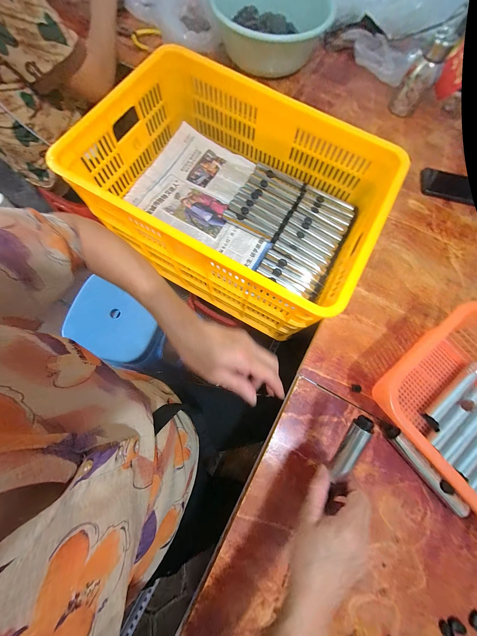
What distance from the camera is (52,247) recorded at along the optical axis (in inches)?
9.48

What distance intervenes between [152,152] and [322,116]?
438 mm

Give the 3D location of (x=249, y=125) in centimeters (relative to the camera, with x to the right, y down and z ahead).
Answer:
(2.7, -48.4, 54.1)

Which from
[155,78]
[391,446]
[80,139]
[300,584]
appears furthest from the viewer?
[155,78]

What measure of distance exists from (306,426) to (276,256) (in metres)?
0.367

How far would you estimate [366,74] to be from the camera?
57.7 cm

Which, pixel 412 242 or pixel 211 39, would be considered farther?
pixel 211 39

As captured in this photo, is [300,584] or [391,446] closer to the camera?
[300,584]

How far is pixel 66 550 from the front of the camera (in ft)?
0.574

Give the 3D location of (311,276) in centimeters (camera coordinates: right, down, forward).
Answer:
(17.4, -9.9, 51.5)

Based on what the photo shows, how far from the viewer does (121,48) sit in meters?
0.566

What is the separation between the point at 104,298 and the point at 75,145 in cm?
37.1

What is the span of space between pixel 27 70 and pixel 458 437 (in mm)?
1079

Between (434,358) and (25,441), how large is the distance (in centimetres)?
58.0

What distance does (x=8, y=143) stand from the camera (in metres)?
0.524

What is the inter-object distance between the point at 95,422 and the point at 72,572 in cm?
11.5

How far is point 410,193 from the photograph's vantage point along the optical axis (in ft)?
1.606

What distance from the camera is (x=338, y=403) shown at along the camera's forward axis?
0.381 metres

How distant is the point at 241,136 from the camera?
0.575 meters

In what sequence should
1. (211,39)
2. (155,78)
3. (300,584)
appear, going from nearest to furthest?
(300,584) → (155,78) → (211,39)

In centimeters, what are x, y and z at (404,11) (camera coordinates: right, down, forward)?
(44.2, -81.4, 57.2)

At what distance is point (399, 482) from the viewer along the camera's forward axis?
0.357m

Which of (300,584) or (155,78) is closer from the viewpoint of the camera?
(300,584)
